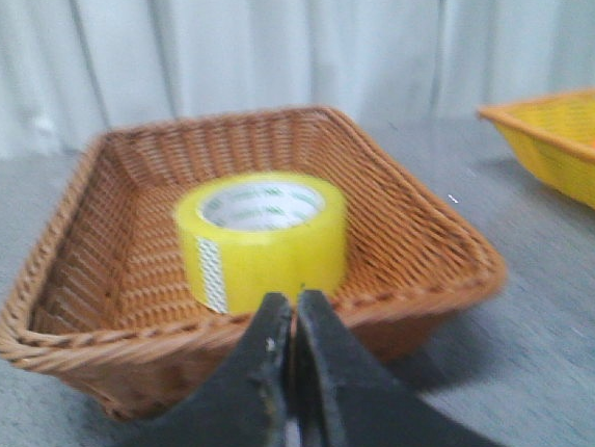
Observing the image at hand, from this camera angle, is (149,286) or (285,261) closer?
(285,261)

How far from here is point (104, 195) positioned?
0.41 metres

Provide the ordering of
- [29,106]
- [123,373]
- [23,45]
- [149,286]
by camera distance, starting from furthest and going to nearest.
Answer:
[29,106] → [23,45] → [149,286] → [123,373]

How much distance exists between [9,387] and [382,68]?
53.0 centimetres

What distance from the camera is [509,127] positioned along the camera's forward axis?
466 millimetres

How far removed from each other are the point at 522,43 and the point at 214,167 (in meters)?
0.47

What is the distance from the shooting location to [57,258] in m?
0.29

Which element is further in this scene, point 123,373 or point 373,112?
point 373,112

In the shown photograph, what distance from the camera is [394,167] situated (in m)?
0.37

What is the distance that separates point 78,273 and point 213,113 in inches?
15.49

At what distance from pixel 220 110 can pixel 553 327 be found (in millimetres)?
475

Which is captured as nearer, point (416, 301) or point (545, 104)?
point (416, 301)

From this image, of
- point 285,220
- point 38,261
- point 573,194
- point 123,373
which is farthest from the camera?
point 573,194

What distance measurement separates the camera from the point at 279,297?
0.352ft

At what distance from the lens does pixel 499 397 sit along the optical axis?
0.27 m

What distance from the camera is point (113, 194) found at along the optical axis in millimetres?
428

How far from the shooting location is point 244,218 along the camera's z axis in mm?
371

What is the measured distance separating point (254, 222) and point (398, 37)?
0.37 m

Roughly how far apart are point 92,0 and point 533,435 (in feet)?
1.90

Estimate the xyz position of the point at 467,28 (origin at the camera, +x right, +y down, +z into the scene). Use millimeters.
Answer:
(215, -246, 647)

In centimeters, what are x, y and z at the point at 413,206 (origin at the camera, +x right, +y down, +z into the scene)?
(7.5, -1.1, 33.3)

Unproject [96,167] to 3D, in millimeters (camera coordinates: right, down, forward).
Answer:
(-168, -46, 424)

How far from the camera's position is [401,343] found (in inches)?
10.53
